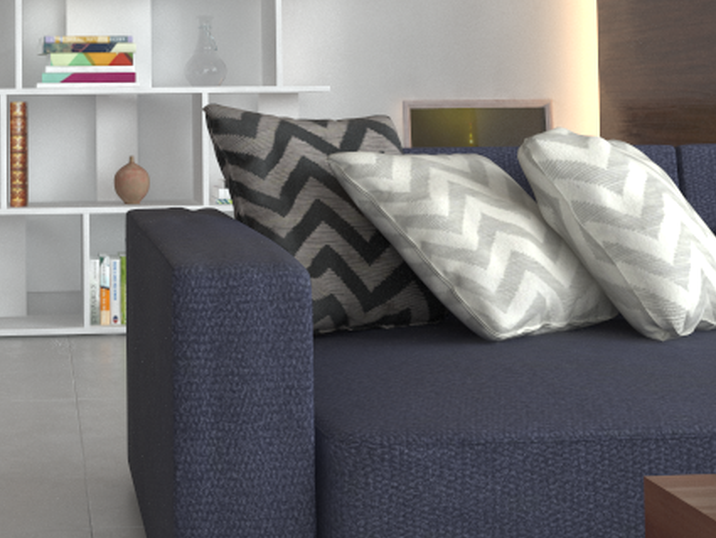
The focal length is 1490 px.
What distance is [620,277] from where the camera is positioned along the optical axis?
8.02 feet

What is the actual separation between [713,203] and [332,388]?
1091mm

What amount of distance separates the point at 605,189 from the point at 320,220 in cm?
46

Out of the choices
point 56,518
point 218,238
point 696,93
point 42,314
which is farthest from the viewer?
point 42,314

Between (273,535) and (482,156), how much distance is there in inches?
43.9

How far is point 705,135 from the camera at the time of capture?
13.8 feet

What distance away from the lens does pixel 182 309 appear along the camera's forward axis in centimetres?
182

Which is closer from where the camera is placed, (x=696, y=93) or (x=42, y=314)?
(x=696, y=93)

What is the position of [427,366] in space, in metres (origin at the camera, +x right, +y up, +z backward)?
(0.09, -0.13, -2.15)

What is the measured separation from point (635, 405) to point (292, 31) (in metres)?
3.04

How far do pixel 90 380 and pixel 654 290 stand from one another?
5.88ft

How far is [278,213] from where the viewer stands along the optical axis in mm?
2456

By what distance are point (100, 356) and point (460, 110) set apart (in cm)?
153

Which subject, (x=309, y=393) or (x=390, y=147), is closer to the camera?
(x=309, y=393)

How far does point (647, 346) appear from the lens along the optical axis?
7.76 ft

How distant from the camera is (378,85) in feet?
16.1

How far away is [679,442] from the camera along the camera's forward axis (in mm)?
1904

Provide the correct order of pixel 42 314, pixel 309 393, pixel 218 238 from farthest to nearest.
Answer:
1. pixel 42 314
2. pixel 218 238
3. pixel 309 393

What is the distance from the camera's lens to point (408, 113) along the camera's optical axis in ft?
16.1

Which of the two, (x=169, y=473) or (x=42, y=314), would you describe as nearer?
(x=169, y=473)

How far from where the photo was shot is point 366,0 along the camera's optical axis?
486cm

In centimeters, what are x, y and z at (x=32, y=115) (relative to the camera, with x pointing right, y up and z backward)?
(-103, 48, -467)

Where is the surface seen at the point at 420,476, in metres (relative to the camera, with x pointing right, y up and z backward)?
(0.07, -0.24, -1.85)
